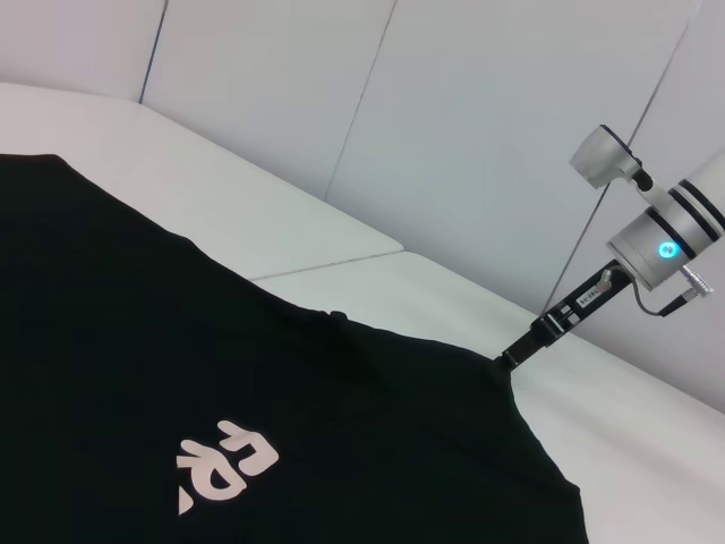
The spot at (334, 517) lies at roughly 39cm from the camera.
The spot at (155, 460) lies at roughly 38cm from the camera.
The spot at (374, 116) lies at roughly 100cm from the camera.
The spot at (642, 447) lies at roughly 65cm from the camera.
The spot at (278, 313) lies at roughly 61cm from the camera.
